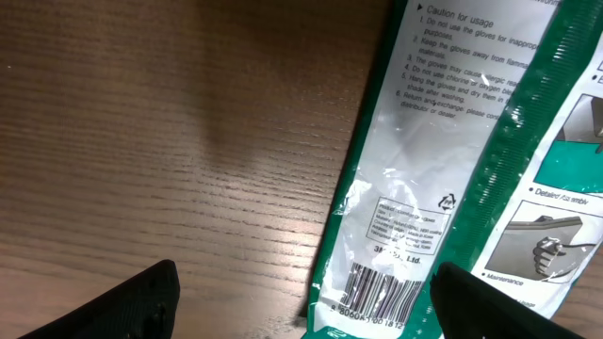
Along where the gripper points, the separation between its tips and the barcode seen at (380, 297) is 0.042 m.
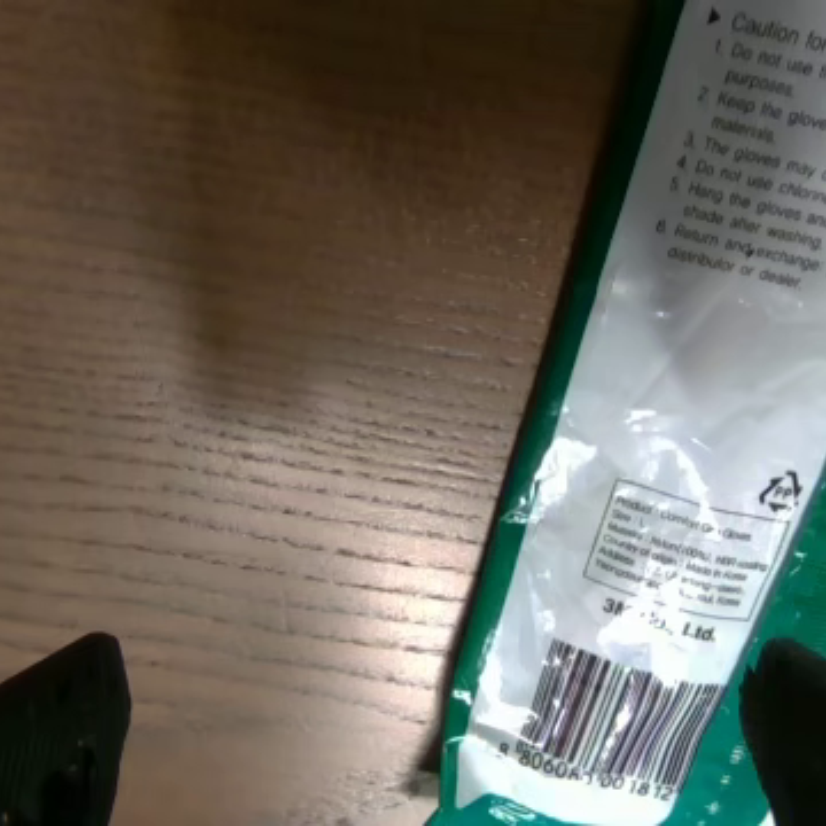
Along where the gripper points, the separation between its tips and the barcode seen at (618, 723) is 0.042 m.
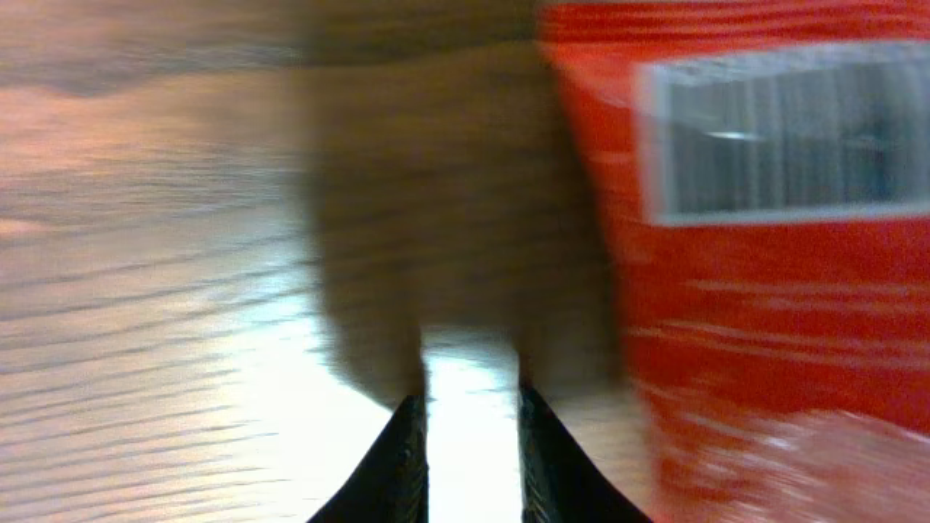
Along where the gripper points, the separation between its tips and the red snack packet seen at (747, 103) is 0.006 m.
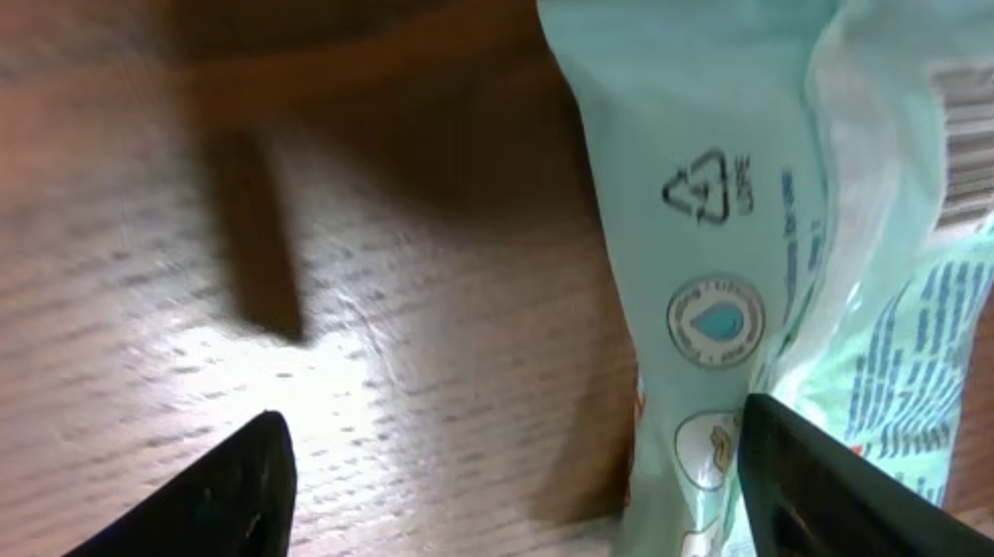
Along where the gripper points, the separation between its tips and the green packet seen at (811, 99) is 0.021 m.
